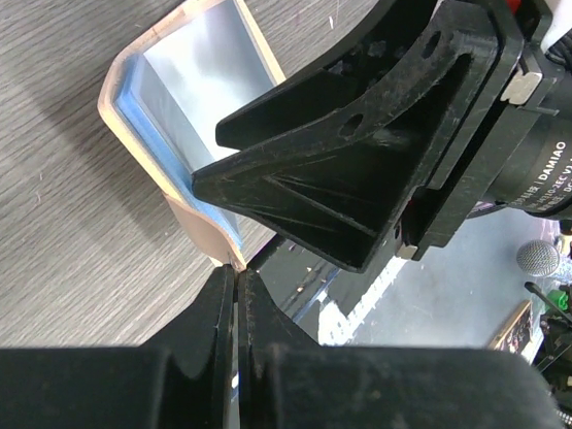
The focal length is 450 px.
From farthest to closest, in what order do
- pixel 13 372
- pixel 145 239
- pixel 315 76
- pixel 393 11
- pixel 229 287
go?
pixel 145 239 → pixel 315 76 → pixel 393 11 → pixel 229 287 → pixel 13 372

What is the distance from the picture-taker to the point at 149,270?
0.25 meters

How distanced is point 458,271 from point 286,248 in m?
0.29

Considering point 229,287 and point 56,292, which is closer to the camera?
point 229,287

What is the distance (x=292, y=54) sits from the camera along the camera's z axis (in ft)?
0.99

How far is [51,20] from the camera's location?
19.1 centimetres

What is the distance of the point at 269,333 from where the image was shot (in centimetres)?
8.8

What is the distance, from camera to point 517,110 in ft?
0.41

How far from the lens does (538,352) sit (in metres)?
0.81

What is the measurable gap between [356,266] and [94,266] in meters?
0.13

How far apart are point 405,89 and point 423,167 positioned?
27 mm

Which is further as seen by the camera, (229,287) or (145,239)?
(145,239)

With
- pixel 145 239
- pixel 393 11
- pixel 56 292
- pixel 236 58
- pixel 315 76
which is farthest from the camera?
pixel 236 58

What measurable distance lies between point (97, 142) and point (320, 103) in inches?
4.35

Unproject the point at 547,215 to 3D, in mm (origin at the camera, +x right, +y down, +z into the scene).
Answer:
(96, 0, 174)

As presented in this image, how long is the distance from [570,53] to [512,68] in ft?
0.17

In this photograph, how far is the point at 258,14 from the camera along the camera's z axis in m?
0.28

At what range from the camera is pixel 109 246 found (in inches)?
8.91

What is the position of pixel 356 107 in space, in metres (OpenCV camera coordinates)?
(0.022, -0.034, 0.148)

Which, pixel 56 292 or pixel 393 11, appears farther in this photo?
pixel 56 292

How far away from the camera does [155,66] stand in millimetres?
226

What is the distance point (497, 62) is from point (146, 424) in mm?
117

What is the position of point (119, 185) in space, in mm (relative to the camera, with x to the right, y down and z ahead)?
(-88, -15, 226)
